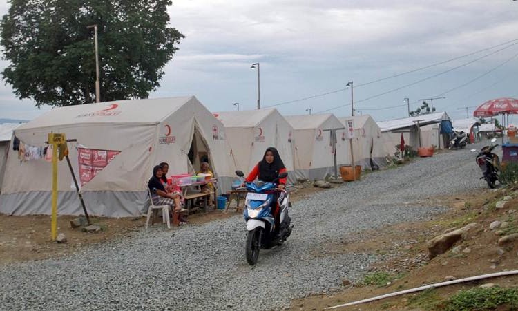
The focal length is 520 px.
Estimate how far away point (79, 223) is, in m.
11.406
